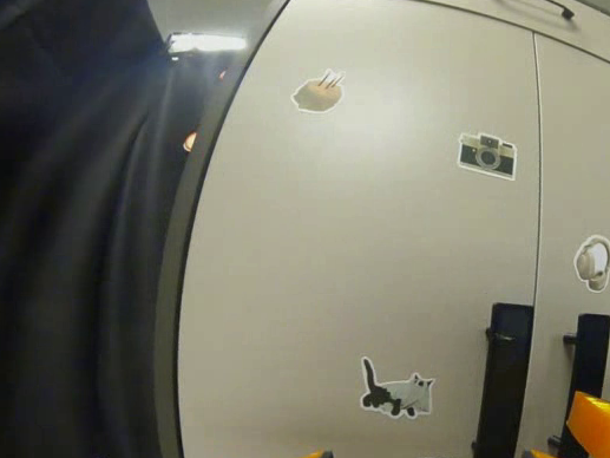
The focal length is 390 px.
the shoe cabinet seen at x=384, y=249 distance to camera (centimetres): 24.9
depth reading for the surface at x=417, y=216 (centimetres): 25.3
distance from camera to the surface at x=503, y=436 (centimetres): 18.0
